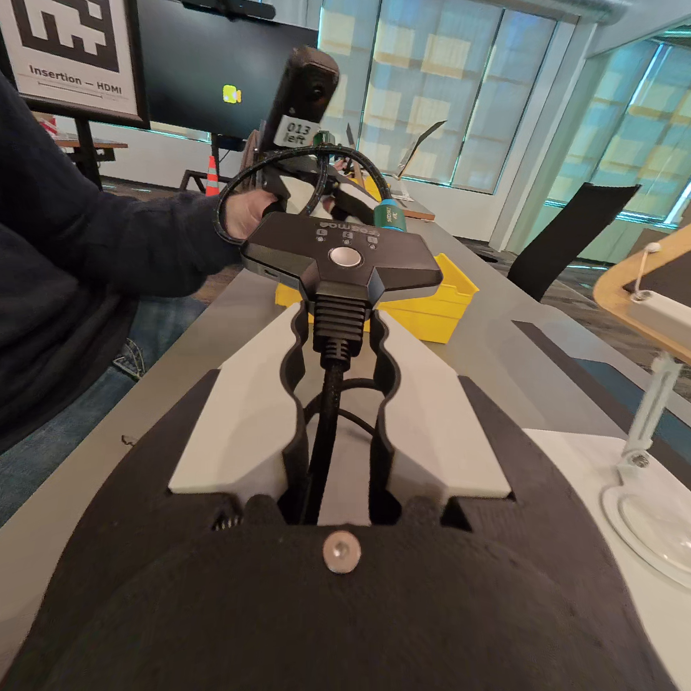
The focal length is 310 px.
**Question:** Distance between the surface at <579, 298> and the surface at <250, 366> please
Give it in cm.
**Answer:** approx 423.4 centimetres

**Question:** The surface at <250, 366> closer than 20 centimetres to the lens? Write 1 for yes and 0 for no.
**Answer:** 1

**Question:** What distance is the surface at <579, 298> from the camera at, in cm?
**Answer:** 341.6 centimetres or so.

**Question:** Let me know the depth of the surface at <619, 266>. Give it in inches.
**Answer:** About 12.4 inches from the camera.

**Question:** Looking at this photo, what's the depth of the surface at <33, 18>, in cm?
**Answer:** 50.4 centimetres or so.

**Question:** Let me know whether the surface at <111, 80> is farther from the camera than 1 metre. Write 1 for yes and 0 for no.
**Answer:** 0

